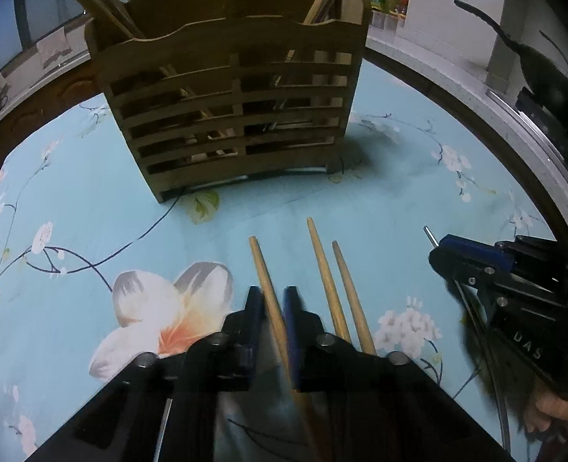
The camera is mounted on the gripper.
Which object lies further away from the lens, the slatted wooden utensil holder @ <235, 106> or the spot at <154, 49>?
I'd go with the slatted wooden utensil holder @ <235, 106>.

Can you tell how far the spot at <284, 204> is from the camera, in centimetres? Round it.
Its depth is about 16 centimetres.

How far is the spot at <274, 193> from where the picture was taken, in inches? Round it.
It's 7 inches away.

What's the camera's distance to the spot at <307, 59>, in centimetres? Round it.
Estimated at 11 centimetres.

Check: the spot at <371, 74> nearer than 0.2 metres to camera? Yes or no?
no

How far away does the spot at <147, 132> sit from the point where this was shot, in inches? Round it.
I'd estimate 5 inches.

